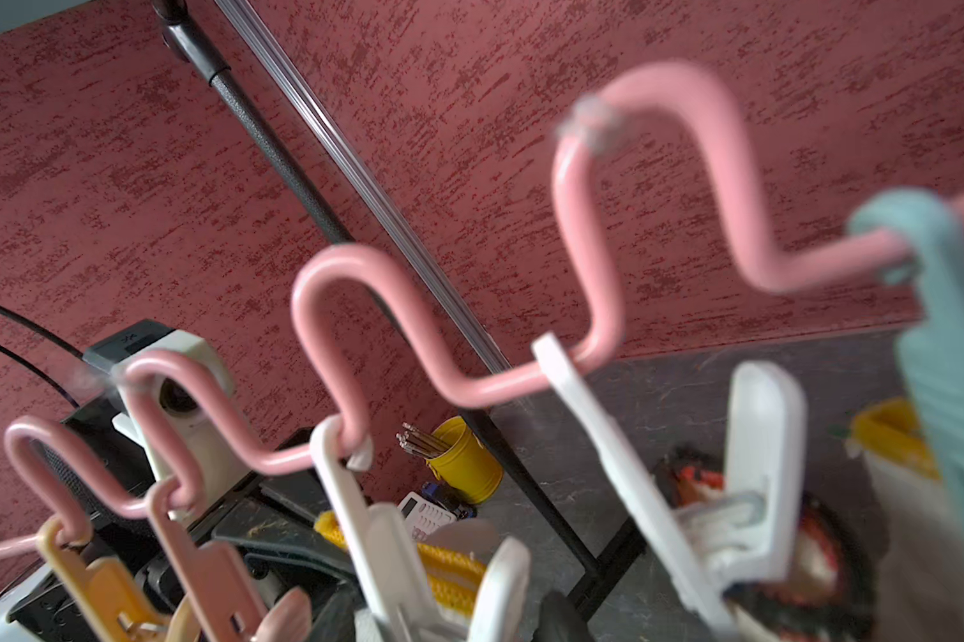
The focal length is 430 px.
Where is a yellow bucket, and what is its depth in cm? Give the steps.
Location: (467, 469)
Opposite edges: (434, 430), (489, 496)
Size in pixels = sqrt((489 - 434)^2 + (496 - 430)^2) = 86 px
True size ≈ 14.7 cm
Depth = focal length * true size / size in pixels = 430 * 14.7 / 86 = 73.5 cm
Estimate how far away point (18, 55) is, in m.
0.599
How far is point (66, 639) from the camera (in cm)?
25.7
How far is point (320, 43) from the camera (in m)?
0.720
